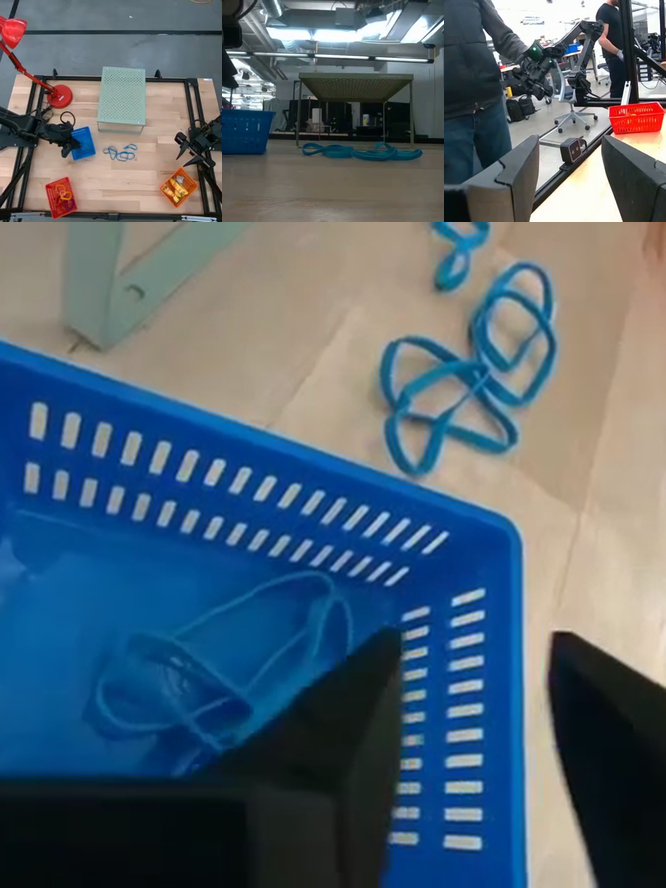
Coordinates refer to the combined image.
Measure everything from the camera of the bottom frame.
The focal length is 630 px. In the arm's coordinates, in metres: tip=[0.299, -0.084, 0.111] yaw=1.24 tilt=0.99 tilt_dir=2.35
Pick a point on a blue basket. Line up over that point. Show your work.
Blue basket: pixel (43, 596)
Where the gripper would land: (246, 755)
Error right in the picture ≈ -0.064 m
Error up in the picture ≈ 0.036 m
Picture right, in the arm's axes = (cos(yaw), sin(yaw)) = (cos(1.24), sin(1.24)) = (0.325, 0.946)
Picture up, in the arm's axes = (-sin(yaw), cos(yaw)) = (-0.946, 0.325)
Move = error right × picture right + error up × picture up = -0.064 × (0.325, 0.946) + 0.036 × (-0.946, 0.325) = (-0.055, -0.049) m
Target = tip + move = (0.299, -0.084) + (-0.055, -0.049) = (0.244, -0.133) m
Distance to move = √((-0.055)² + (-0.049)²) = 0.074 m
Lined up before the move (within 0.02 m)? 0.074 ≥ 0.02, so no
